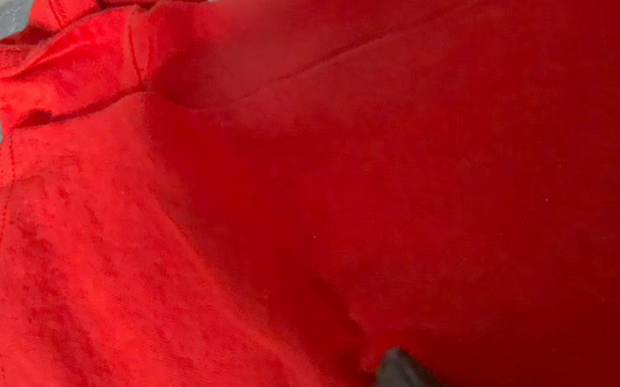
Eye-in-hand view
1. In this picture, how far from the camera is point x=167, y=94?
13.8 centimeters.
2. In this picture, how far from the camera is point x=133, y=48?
14.3 centimeters.
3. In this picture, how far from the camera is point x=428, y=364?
11.4 centimeters.
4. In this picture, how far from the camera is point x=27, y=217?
15.1 centimeters.
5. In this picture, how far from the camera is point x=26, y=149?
15.6 centimeters.
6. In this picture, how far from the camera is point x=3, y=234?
15.4 centimeters.
